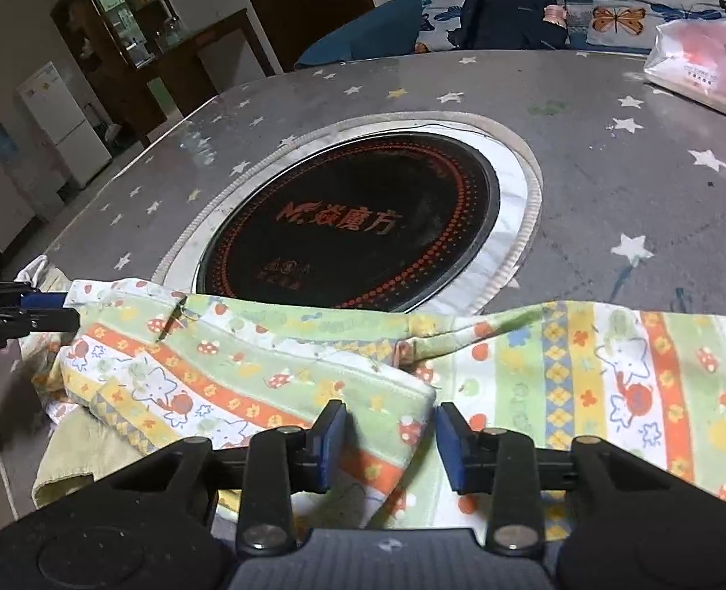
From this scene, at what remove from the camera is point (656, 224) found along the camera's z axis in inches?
7.74

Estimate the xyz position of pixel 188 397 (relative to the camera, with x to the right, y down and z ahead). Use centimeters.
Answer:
(-9.0, 5.2, 20.3)

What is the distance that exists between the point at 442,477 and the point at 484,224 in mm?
159

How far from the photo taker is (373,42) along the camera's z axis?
4.560 feet

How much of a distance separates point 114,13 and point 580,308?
525.6 cm

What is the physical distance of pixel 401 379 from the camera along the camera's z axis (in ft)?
0.496

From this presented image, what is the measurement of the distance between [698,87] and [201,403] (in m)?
0.428

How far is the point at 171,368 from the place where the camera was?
8.74 inches

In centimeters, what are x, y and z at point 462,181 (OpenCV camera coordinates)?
(6.9, -8.0, 28.9)

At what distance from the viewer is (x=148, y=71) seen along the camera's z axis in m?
2.170

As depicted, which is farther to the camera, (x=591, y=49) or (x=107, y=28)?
(x=107, y=28)

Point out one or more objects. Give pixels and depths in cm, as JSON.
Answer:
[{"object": "round black induction hob", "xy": [349, 221], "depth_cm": 30.2}, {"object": "pink tissue pack", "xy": [712, 65], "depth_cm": 22.6}, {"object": "star-printed table", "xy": [591, 186], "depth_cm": 23.4}]

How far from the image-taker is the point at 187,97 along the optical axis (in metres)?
2.608

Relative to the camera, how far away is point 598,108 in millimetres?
293

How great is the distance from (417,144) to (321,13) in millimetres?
2503

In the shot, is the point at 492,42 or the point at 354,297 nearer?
the point at 354,297

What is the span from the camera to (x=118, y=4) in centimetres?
328.8

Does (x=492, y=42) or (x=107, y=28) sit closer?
(x=492, y=42)
